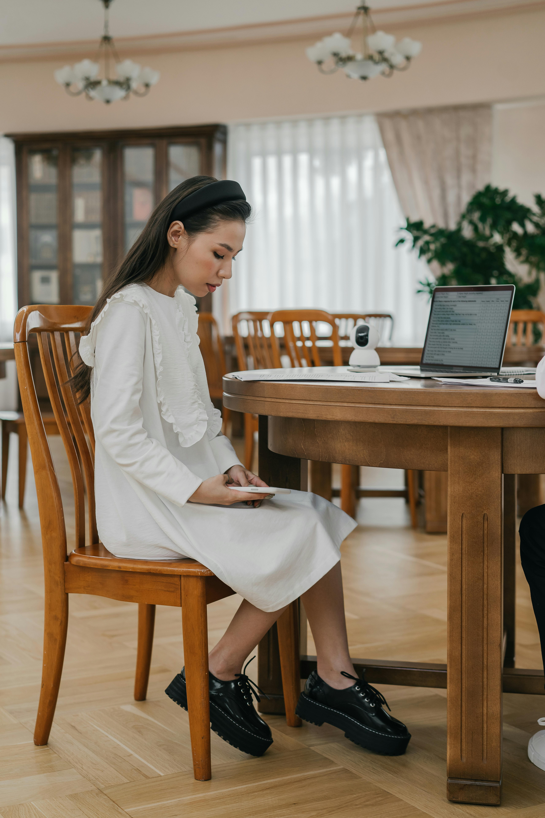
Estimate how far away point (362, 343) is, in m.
1.87
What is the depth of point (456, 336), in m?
1.66
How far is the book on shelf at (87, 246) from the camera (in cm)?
681.2
